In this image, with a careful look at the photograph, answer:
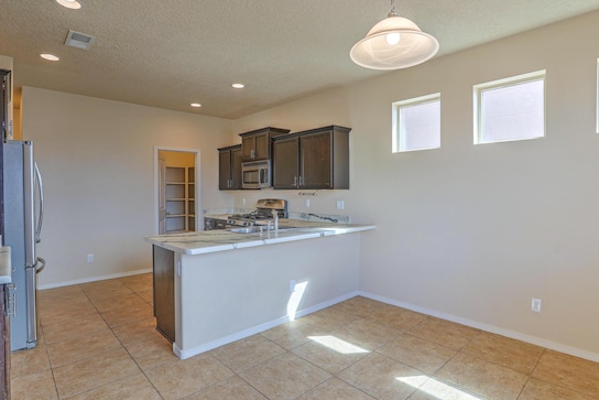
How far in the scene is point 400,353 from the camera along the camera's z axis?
9.06 feet

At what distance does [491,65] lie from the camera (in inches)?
121

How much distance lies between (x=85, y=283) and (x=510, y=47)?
5.87 m

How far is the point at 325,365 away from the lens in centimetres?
258

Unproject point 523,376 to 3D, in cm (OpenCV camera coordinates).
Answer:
(162, 127, 240)

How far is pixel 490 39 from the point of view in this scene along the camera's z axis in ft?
9.82

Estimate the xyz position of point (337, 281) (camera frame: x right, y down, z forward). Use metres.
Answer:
(0.46, 0.98, 3.99)

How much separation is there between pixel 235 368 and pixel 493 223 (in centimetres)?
261

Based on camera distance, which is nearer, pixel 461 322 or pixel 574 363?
pixel 574 363

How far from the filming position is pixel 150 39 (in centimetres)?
298

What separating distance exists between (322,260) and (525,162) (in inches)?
86.9

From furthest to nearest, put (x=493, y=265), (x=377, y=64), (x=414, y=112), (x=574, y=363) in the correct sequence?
(x=414, y=112) > (x=493, y=265) > (x=574, y=363) > (x=377, y=64)

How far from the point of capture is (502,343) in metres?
2.92

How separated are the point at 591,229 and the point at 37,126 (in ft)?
20.4

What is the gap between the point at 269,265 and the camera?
10.7ft

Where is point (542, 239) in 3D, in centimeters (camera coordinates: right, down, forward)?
(209, 34, 284)

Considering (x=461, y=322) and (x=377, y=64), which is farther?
(x=461, y=322)

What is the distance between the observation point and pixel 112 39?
2.97 m

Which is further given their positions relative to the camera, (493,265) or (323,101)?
(323,101)

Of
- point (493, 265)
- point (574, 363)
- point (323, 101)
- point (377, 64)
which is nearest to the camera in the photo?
point (377, 64)

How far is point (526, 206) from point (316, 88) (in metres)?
2.85

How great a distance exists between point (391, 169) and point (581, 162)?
68.0 inches

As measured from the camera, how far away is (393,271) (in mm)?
3915
